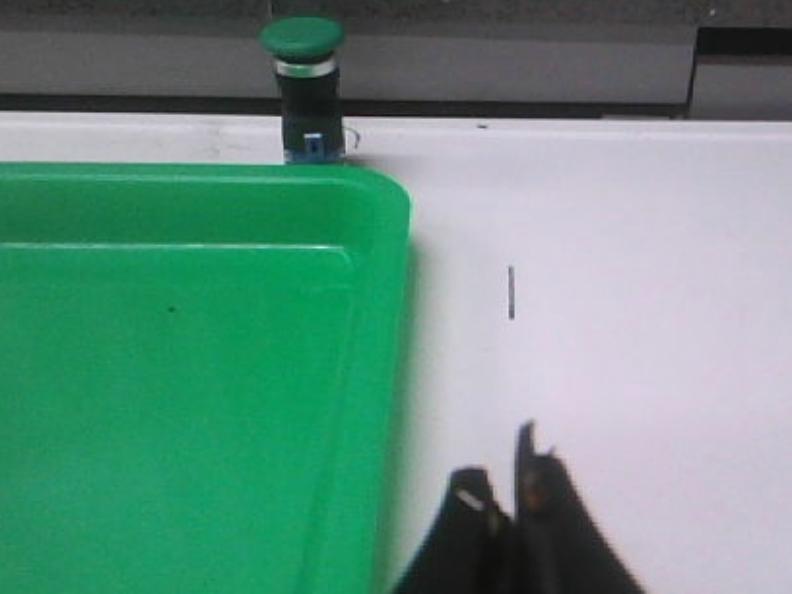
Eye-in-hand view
Input: Please report the left/right offset of the green button located at (294, 37) from the gripper.
Output: left 95 millimeters
Input: What forward distance along the approach axis separates the fingertips from the green button located at (294, 37)?
Output: 344 millimeters
Input: In the camera on the hand, the green button located at (294, 37) is how much up or down from the gripper center line?
Output: up 20 millimeters
